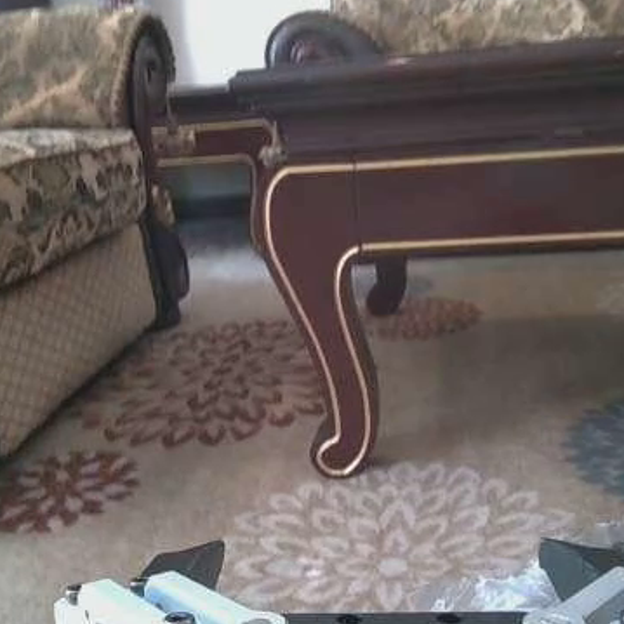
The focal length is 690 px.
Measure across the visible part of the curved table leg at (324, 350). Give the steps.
True span ~ 40.7 cm
Edge pixels: (302, 168), (340, 477)
Apparent span = sqrt((340 - 302)**2 + (477 - 168)**2) = 311 px
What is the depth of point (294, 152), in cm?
76.5
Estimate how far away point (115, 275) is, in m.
1.308
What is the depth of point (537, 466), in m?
0.927
